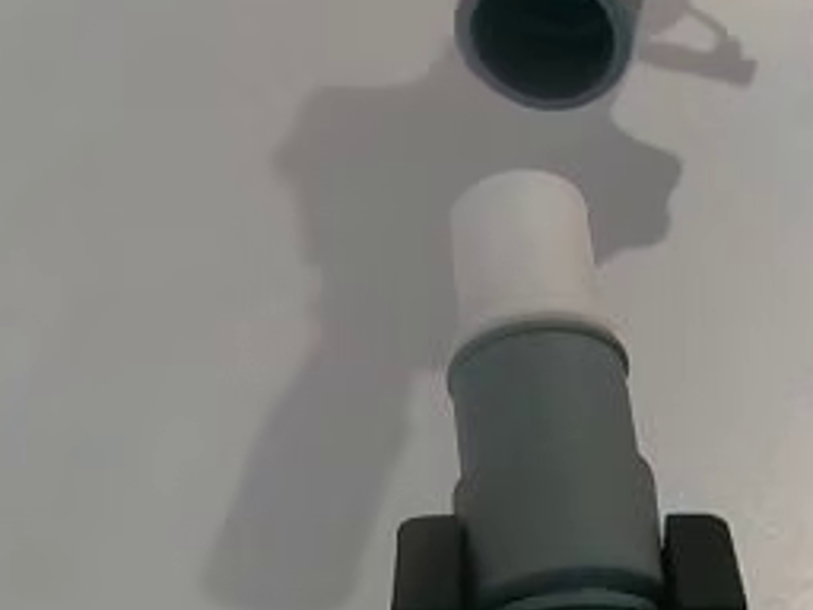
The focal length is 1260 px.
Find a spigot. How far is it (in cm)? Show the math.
Location: (525, 249)
Opposite edges: (454, 510), (657, 487)
Span in the image = sqrt((657 - 454)**2 + (510 - 487)**2) = 204 px
Real span ~ 2.7 cm
Distance from the camera = focal length * real span / span in the image = 1260 * 2.7 / 204 = 16.7 cm
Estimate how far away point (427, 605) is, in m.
0.156
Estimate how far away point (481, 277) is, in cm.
18.0
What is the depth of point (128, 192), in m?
0.322
